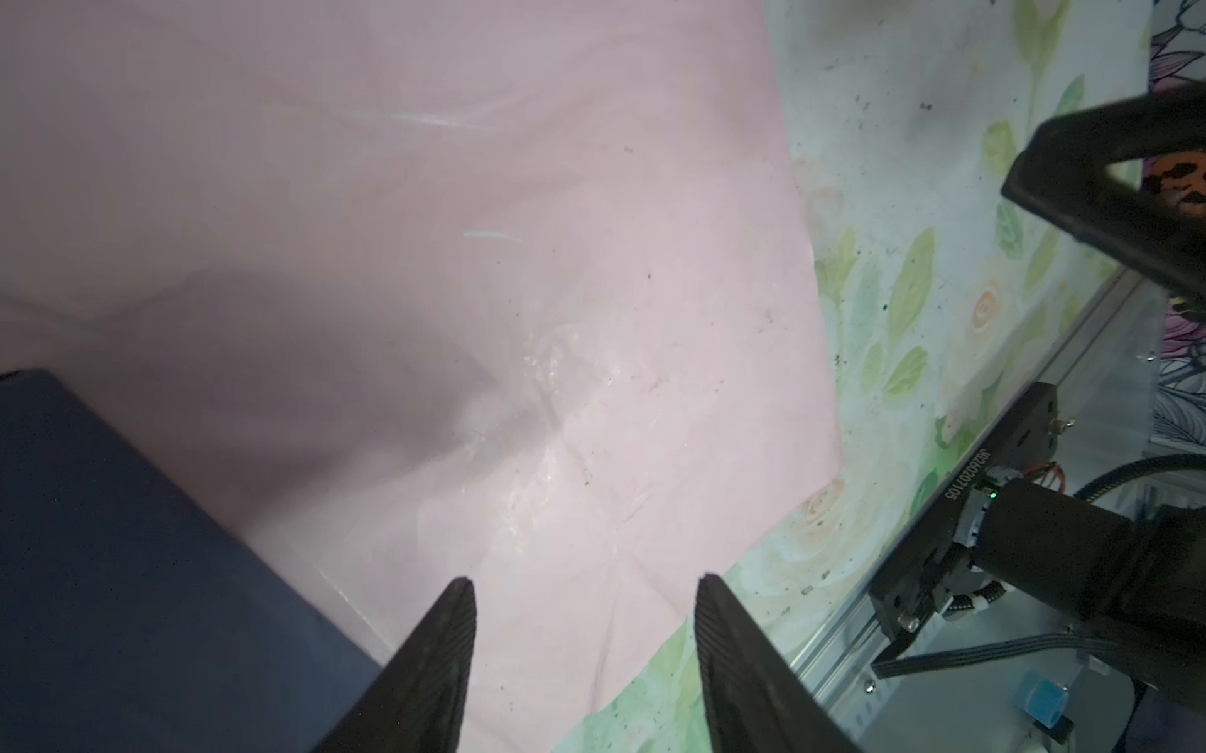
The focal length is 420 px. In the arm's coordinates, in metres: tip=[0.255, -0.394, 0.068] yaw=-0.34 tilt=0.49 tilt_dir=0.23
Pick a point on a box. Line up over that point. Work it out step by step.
Box: at (130, 554)
Where the gripper would land: (517, 490)
Error right in the image ≈ -0.095 m
Error up in the image ≈ 0.007 m (measured parallel to the ground, though from here the point appears below the landing spot)
Image right, in the arm's axes = (cos(yaw), sin(yaw)) = (cos(-0.34), sin(-0.34)) = (0.943, -0.333)
Image up, in the arm's axes = (-sin(yaw), cos(yaw)) = (0.333, 0.943)
Move = error right × image right + error up × image up = -0.095 × (0.943, -0.333) + 0.007 × (0.333, 0.943) = (-0.087, 0.038) m
New position = tip + move = (0.255, -0.394) + (-0.087, 0.038) = (0.168, -0.356) m
Distance to move = √((-0.087)² + 0.038²) = 0.095 m
Lined up already (within 0.02 m)? 0.095 ≥ 0.02, so no
